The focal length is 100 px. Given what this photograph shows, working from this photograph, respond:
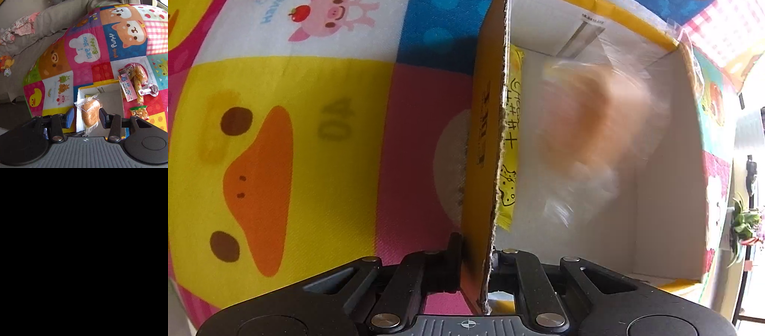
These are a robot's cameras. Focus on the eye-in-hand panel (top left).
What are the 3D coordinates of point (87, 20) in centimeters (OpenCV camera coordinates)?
(1.7, -34.4, 44.0)

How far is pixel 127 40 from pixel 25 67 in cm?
100.8

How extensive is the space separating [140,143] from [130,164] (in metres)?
0.019

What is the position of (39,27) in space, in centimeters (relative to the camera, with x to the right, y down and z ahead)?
(-50.4, -64.6, 85.8)

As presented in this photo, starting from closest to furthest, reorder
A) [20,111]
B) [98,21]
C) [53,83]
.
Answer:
1. [98,21]
2. [53,83]
3. [20,111]

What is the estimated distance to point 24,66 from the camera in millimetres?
916

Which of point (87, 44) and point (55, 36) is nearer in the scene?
point (87, 44)

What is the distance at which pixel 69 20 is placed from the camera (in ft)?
2.703

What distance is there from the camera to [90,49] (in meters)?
0.420

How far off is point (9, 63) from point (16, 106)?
0.627 metres

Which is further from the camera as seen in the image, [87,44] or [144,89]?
[87,44]

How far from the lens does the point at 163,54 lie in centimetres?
37.1

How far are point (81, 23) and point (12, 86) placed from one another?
3.327 feet

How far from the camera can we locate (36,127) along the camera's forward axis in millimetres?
66

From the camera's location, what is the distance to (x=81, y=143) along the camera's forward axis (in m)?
0.052

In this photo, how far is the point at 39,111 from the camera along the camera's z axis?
0.495 meters

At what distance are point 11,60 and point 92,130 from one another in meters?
1.370

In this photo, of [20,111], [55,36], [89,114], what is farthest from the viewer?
[20,111]

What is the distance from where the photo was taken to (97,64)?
47.2cm

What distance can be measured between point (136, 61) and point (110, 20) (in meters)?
0.240

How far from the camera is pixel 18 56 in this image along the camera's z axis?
1.095 m

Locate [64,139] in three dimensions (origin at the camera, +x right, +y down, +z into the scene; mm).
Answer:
(-13, 36, 55)
